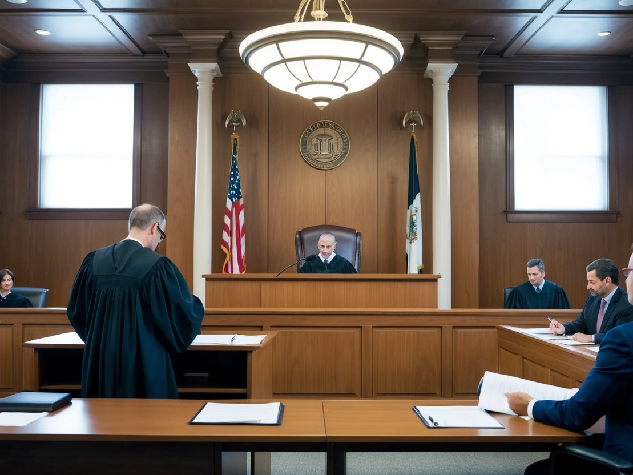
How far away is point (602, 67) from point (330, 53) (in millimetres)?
5536

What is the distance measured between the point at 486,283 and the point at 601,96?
3.02m

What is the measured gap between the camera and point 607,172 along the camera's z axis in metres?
8.09

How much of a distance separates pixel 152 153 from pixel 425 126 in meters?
3.67

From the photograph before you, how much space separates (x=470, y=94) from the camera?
25.3ft

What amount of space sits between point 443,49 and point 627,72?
8.96ft

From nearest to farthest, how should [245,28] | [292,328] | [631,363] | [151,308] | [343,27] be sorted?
[631,363]
[151,308]
[343,27]
[292,328]
[245,28]

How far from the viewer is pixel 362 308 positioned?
5.06 meters

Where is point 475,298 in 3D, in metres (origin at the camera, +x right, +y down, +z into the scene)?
(2.02, 0.78, 7.58)

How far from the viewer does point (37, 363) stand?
11.1 feet

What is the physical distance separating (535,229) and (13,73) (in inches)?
290

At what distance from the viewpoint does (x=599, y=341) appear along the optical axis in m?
3.71

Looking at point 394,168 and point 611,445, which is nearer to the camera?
point 611,445

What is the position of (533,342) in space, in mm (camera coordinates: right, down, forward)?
(1473, 715, 4062)

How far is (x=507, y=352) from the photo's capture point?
4675 millimetres

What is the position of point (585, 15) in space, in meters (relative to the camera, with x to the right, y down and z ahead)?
(3.04, -2.51, 6.75)

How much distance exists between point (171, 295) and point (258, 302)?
252 cm

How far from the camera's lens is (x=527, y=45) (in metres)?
7.68

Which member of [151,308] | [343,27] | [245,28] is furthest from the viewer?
[245,28]

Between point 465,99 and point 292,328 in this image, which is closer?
point 292,328

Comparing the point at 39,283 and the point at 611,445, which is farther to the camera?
the point at 39,283

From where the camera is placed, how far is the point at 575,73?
818 cm

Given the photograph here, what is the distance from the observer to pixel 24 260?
8066 mm
